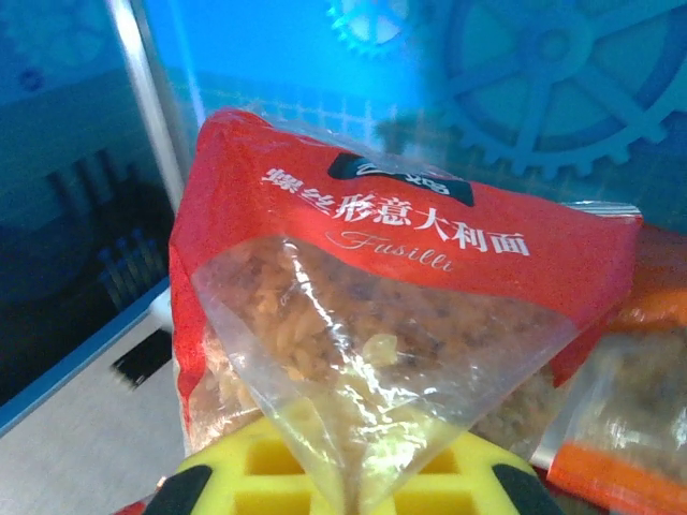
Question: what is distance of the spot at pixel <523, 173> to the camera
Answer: 51.1 centimeters

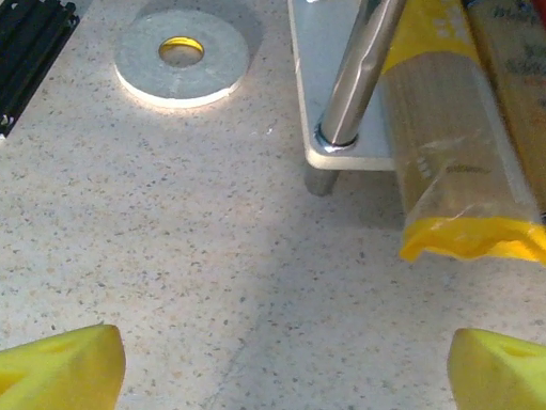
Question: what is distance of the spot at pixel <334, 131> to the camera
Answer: 26.5 centimeters

